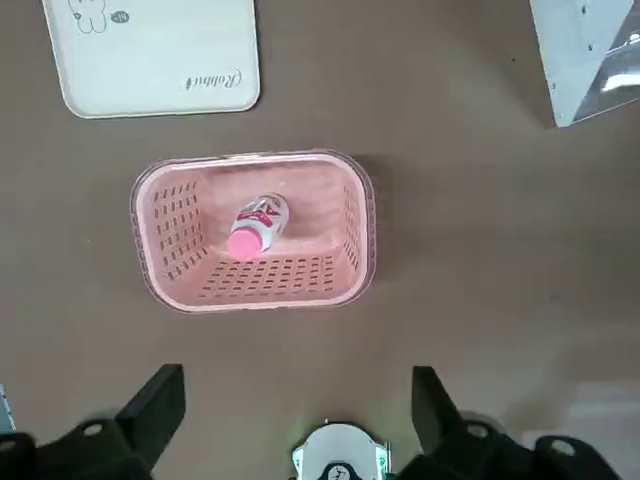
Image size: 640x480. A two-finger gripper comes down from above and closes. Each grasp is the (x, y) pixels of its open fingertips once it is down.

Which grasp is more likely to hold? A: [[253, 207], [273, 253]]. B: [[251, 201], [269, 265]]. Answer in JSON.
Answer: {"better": "B", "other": "slips"}

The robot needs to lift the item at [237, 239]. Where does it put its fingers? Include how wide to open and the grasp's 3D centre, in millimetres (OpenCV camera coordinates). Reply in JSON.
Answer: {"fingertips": [[232, 214], [273, 251]], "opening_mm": 66, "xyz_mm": [-83, -15, 473]}

